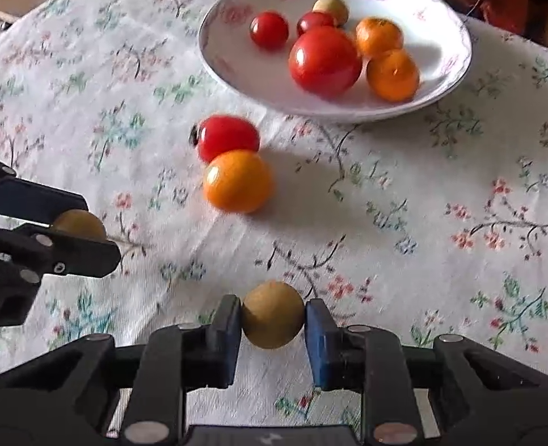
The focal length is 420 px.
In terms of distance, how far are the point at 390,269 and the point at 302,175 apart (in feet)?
0.236

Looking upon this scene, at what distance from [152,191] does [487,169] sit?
195mm

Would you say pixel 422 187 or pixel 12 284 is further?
pixel 422 187

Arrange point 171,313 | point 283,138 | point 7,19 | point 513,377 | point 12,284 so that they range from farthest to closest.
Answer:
point 7,19, point 283,138, point 171,313, point 12,284, point 513,377

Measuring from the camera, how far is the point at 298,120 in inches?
10.04

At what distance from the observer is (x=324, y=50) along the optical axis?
0.747 feet

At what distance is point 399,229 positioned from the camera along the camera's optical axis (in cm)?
21.0

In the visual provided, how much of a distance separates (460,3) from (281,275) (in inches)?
13.41

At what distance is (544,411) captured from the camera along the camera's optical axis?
56 mm

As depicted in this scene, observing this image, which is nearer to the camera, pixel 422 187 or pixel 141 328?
pixel 141 328

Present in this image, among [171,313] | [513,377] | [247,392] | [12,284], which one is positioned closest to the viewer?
[513,377]

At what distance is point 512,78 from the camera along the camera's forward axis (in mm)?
264

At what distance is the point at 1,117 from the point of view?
273mm

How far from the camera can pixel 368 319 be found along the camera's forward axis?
18.8 centimetres

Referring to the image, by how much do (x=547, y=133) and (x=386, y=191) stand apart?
128 millimetres

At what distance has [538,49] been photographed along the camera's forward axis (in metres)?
0.276

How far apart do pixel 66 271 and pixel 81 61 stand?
22.8 cm

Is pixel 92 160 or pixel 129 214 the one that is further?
pixel 92 160

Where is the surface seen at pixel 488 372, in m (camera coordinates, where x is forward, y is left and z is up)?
(0.076, -0.045, -0.031)

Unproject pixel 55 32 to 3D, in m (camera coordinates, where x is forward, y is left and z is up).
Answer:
(0.327, 0.204, 0.176)

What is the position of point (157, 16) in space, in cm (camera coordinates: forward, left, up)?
(33.1, 10.2, 18.1)

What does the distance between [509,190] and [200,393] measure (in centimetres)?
19.5

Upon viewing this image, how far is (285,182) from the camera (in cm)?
23.2
